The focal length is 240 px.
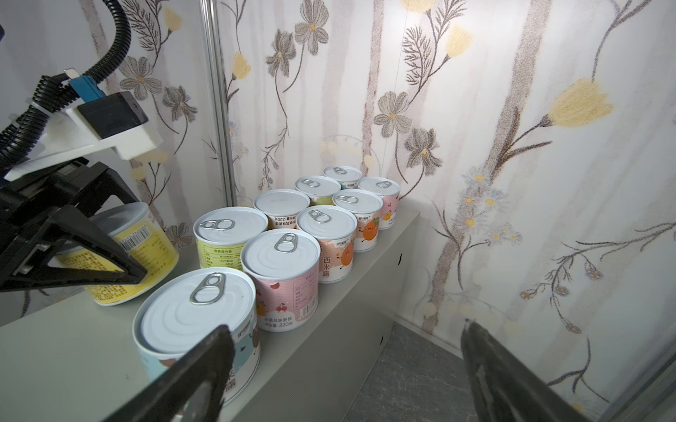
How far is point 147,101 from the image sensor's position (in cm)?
66.1

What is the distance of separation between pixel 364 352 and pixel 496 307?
35.1 centimetres

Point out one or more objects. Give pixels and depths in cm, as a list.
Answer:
- counter [73,346]: 19.6 cm
- yellow can [145,253]: 22.6 cm

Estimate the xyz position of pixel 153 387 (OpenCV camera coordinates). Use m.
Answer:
(-0.052, 0.046, 0.063)

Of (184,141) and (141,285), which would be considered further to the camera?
(184,141)

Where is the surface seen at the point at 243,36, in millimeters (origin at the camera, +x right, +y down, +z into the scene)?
(-306, -459, 703)

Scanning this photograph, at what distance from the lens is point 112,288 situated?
8.45 inches

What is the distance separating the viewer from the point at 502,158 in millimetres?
481

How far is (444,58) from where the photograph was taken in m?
0.480

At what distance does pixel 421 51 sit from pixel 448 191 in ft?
0.945

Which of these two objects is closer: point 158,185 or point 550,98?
point 550,98

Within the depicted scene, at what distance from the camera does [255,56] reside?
2.316 ft

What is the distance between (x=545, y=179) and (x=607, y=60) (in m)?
0.189

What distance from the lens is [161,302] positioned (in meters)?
0.172

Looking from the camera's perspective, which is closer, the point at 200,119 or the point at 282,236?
the point at 282,236

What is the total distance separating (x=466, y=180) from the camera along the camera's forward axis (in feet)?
1.733

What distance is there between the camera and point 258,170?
851 mm
